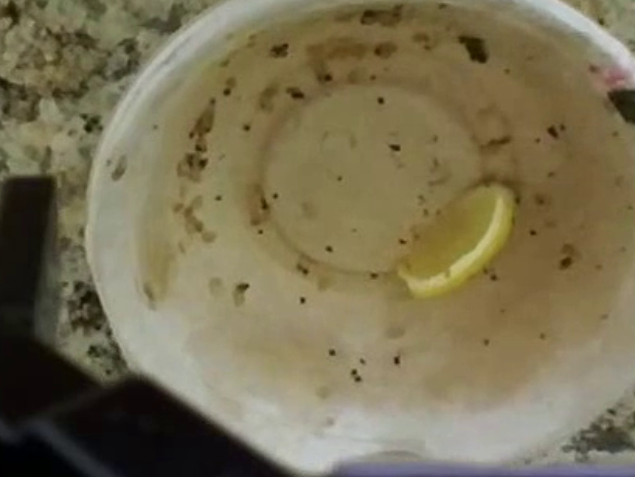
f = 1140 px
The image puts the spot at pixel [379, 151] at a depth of 44.3 cm.
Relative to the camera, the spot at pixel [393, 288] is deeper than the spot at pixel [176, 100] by 9.1 cm.
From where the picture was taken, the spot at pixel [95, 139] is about 45.4 cm away.
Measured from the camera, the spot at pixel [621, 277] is 42.9 cm away.
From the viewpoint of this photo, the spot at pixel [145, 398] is 9.7 cm away.
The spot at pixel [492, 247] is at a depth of 44.2 cm.
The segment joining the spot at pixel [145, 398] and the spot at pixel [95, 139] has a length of 36.9 cm.
